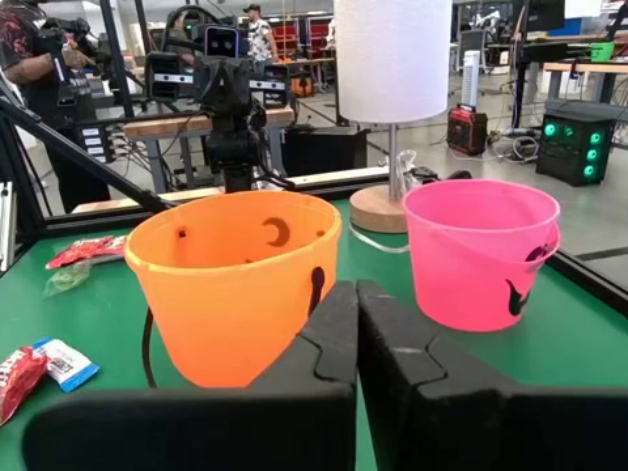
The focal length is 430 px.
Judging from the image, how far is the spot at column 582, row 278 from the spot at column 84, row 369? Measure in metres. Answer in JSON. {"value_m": 0.526}
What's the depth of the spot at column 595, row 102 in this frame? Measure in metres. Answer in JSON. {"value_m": 3.508}
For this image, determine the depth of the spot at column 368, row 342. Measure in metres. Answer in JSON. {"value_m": 0.084}
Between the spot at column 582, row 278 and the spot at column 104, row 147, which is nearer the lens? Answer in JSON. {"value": "spot at column 582, row 278"}
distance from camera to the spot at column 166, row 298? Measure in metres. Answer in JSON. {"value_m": 0.300}
